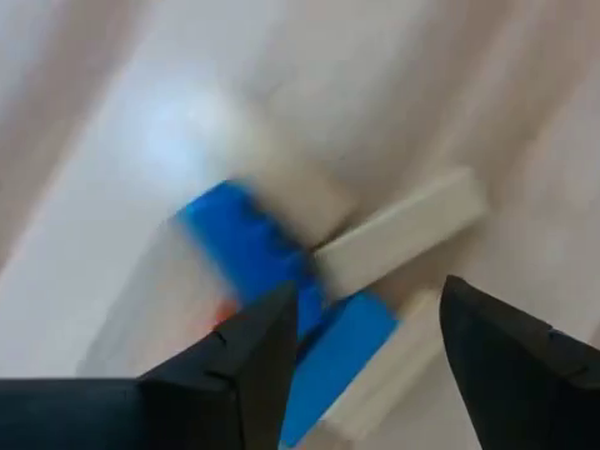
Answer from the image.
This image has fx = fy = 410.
The distance of the surface at [403, 69] from the surface at [276, 80] is about 0.06 m.
The distance from the camera to the surface at [276, 80] is 0.17 m.
Seen from the camera, the surface at [123, 285] lies at a depth of 0.18 m.
The vector from the surface at [413, 39] to the surface at [99, 195] has a length of 0.15 m.
From where the picture was taken, the surface at [413, 39] is about 0.18 m away.
